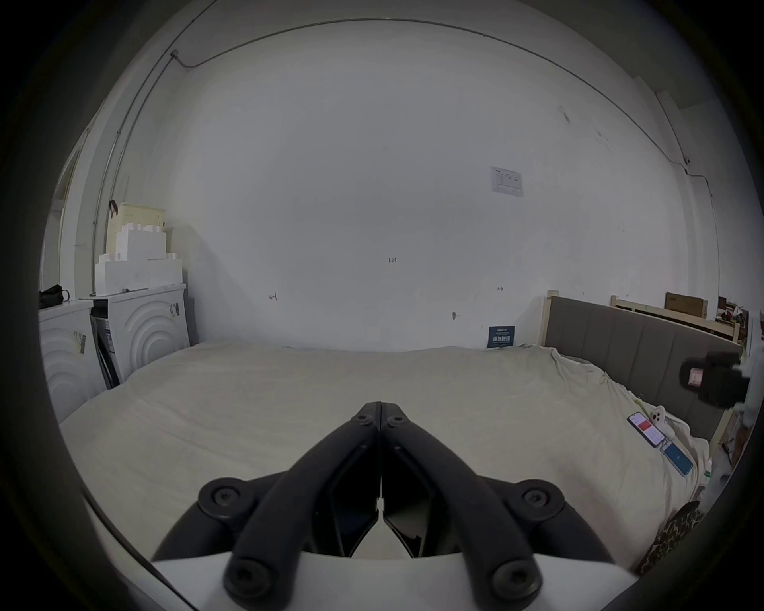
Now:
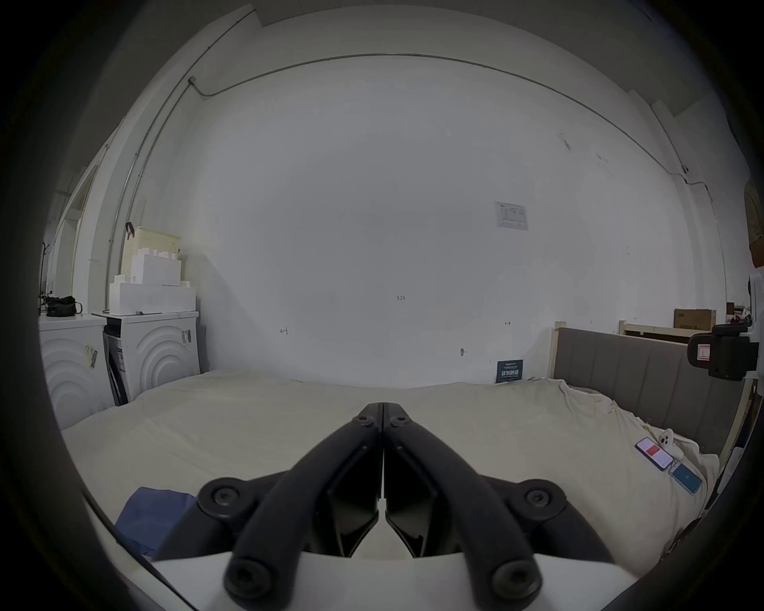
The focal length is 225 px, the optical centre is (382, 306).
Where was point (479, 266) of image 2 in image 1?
[472, 230]
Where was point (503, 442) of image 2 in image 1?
[496, 406]
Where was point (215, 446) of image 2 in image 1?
[207, 419]
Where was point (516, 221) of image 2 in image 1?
[511, 187]
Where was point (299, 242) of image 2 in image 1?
[287, 205]
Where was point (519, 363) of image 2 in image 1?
[511, 329]
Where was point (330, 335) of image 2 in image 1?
[320, 300]
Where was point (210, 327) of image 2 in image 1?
[198, 298]
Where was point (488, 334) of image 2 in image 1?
[480, 299]
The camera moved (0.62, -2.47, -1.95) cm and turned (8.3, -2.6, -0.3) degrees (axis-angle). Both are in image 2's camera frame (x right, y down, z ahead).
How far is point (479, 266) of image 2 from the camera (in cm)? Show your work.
Same point in image 1: (472, 230)
Lens distortion: too large to triangulate
Depth by eye ≈ 115.0 cm
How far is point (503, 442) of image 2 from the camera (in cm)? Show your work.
Same point in image 1: (496, 406)
Lens distortion: too large to triangulate
Depth by eye ≈ 54.9 cm
